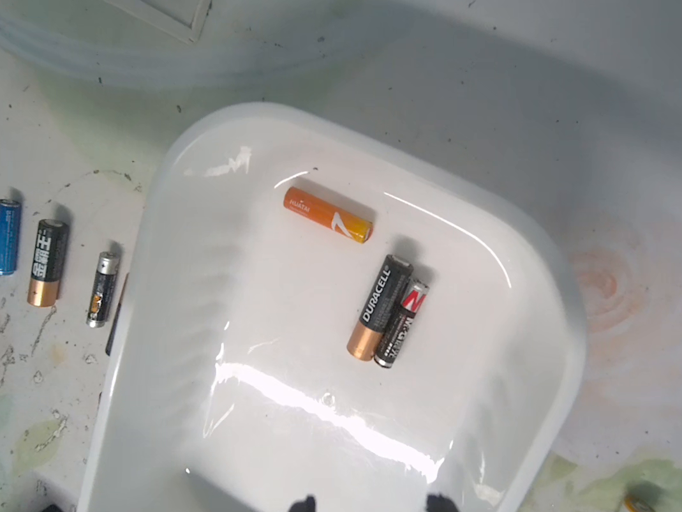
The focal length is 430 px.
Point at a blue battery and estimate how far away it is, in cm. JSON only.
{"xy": [7, 208], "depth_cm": 26.3}
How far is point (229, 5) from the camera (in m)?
0.21
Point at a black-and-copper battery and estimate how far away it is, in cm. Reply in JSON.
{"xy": [50, 232], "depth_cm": 25.5}
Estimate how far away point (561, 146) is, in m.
0.19
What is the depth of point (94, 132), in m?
0.25
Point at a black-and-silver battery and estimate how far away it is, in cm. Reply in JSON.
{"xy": [110, 264], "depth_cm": 25.5}
